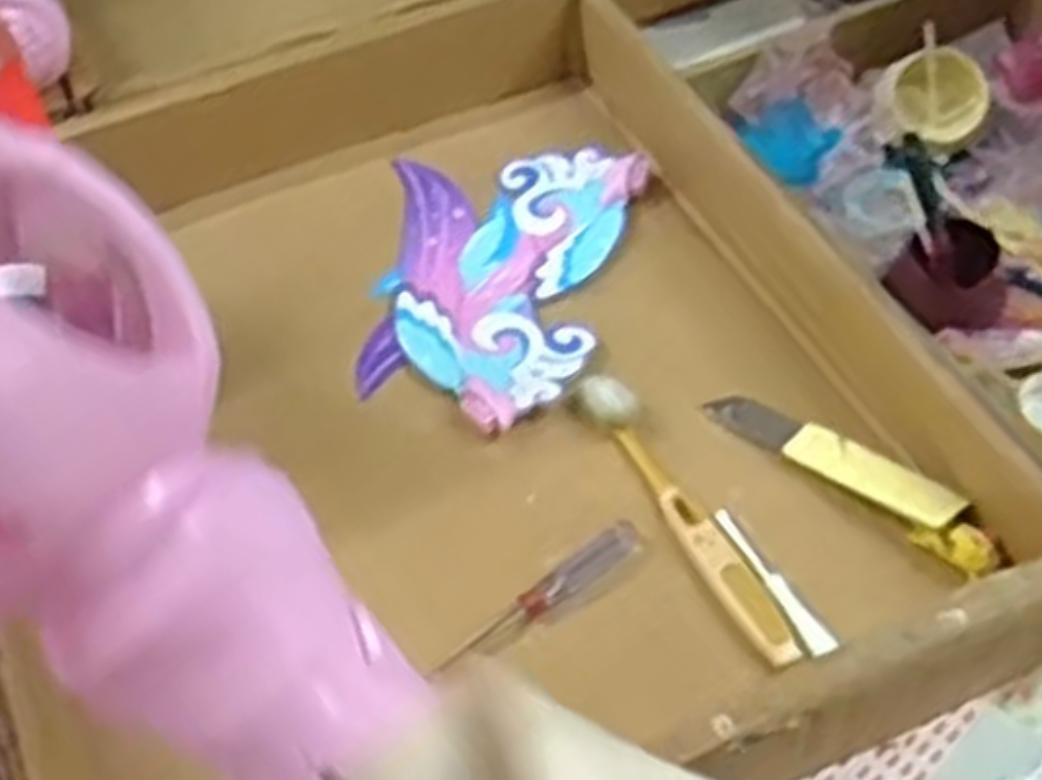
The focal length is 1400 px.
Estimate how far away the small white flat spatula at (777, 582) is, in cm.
50.1
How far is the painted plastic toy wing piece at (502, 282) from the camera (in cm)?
60.1
